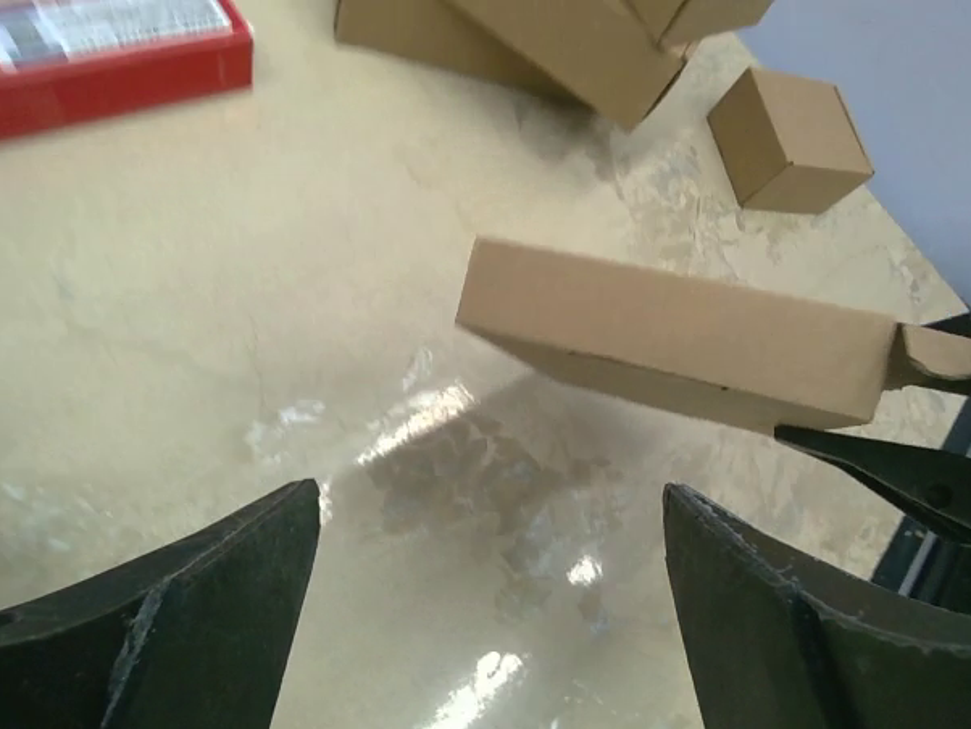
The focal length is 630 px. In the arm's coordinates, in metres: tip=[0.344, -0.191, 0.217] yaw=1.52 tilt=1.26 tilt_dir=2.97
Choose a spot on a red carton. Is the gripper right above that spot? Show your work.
Red carton: pixel (78, 60)
Where the gripper would land: (354, 583)
Gap right in the image ≈ -0.175 m
Gap up in the image ≈ 0.249 m
Image right, in the arm's axes = (cos(yaw), sin(yaw)) = (cos(1.52), sin(1.52)) = (0.051, 0.999)
Image up, in the arm's axes = (-sin(yaw), cos(yaw)) = (-0.999, 0.051)
Move = gap right × image right + gap up × image up = -0.175 × (0.051, 0.999) + 0.249 × (-0.999, 0.051) = (-0.258, -0.162) m
Goal = tip + move = (0.344, -0.191) + (-0.258, -0.162) = (0.086, -0.353) m
Distance to move = √((-0.258)² + (-0.162)²) = 0.305 m
Lined up (within 0.02 m)? 0.305 ≥ 0.02, so no
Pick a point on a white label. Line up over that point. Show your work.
White label: pixel (37, 33)
Where the gripper would land: (354, 583)
Gap right in the image ≈ -0.193 m
Gap up in the image ≈ 0.258 m
Image right, in the arm's axes = (cos(yaw), sin(yaw)) = (cos(1.52), sin(1.52)) = (0.051, 0.999)
Image up, in the arm's axes = (-sin(yaw), cos(yaw)) = (-0.999, 0.051)
Move = gap right × image right + gap up × image up = -0.193 × (0.051, 0.999) + 0.258 × (-0.999, 0.051) = (-0.268, -0.180) m
Goal = tip + move = (0.344, -0.191) + (-0.268, -0.180) = (0.076, -0.371) m
Distance to move = √((-0.268)² + (-0.180)²) = 0.323 m
Lined up to begin with (within 0.02 m)? 0.323 ≥ 0.02, so no
